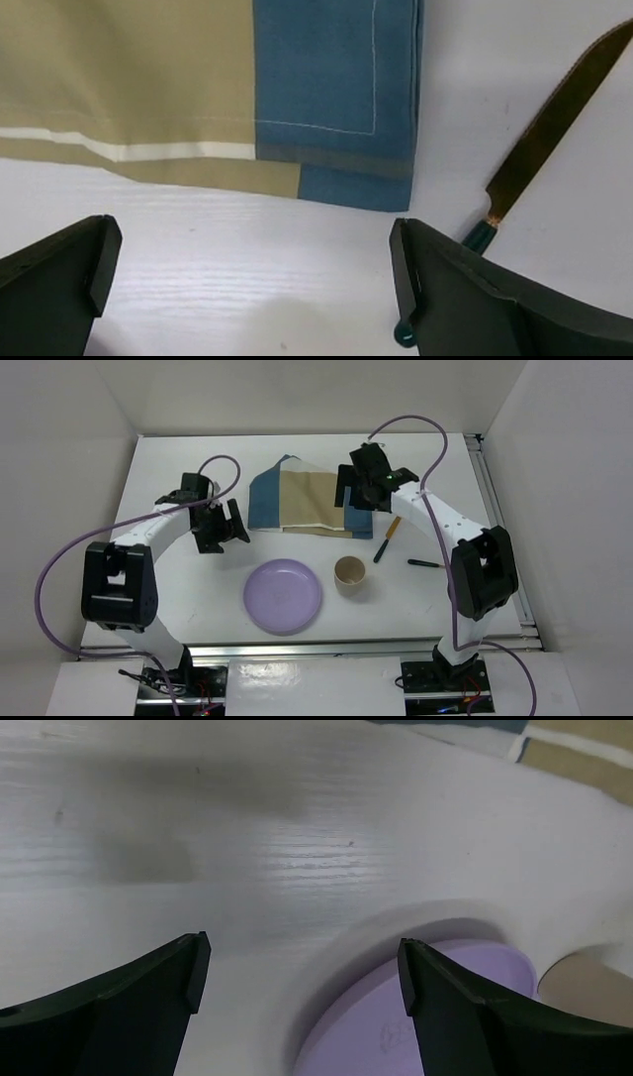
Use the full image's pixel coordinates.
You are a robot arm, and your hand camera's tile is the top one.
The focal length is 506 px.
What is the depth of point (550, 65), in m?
0.241
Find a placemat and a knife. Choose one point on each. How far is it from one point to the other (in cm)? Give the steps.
Placemat: at (171, 1), depth: about 24.7 cm
Knife: at (556, 124), depth: about 24.5 cm
Gap across the image: about 19.8 cm
Depth gap = 24.7 - 24.5 = 0.2 cm
Distance = sqrt(gap across the image^2 + depth gap^2) = sqrt(19.8^2 + 0.2^2) = 19.8 cm
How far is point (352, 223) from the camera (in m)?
0.271
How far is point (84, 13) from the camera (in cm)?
24.5
